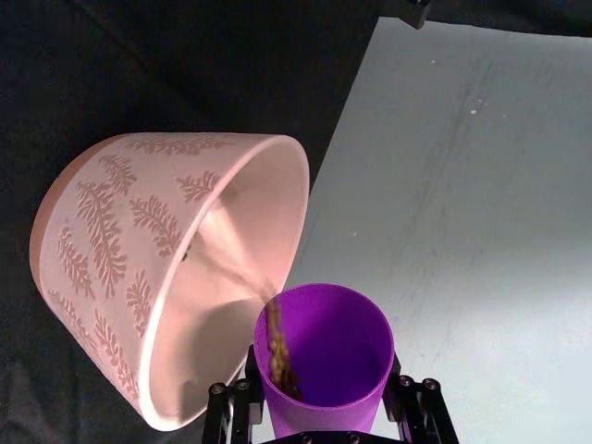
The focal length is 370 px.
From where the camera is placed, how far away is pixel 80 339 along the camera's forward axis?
0.139 m

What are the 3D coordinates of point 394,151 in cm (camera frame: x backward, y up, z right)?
(-77.5, 15.2, 21.1)

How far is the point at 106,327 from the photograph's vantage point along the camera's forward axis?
0.119 meters

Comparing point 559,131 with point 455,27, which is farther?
point 455,27

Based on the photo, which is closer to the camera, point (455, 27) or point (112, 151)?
point (112, 151)

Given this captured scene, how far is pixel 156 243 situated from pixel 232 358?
0.113 m

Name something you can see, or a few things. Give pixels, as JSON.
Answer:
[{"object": "stream", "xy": [277, 342]}]

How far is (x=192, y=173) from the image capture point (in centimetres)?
12.3

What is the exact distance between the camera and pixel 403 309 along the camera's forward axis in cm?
72.9

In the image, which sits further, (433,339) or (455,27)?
(455,27)

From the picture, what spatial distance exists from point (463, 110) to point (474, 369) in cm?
51.7

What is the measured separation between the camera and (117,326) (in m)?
0.116

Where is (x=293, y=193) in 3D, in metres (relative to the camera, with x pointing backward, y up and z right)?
(-0.212, 0.017, -0.001)

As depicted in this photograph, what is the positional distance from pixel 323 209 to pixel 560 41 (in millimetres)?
584

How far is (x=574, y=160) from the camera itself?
69.4cm

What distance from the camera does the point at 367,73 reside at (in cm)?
81.2

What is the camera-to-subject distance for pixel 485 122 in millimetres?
740

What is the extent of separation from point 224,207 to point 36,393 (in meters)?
0.138
